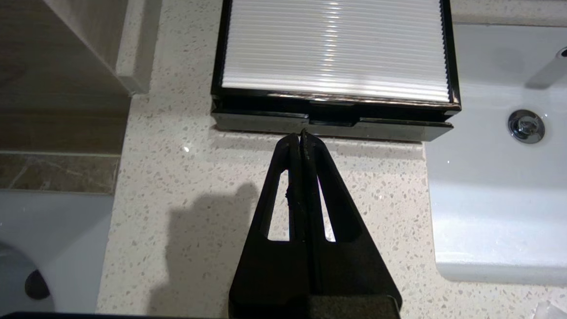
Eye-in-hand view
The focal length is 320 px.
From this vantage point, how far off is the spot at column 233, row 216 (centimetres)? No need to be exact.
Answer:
30 centimetres
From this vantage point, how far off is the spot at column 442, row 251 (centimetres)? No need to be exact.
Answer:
43 centimetres
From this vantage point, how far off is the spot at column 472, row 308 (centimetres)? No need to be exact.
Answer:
29 centimetres
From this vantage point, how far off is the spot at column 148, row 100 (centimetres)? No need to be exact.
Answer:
33 centimetres
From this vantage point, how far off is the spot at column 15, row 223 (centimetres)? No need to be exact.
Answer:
51 centimetres
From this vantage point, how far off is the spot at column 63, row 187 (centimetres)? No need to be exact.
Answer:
55 centimetres
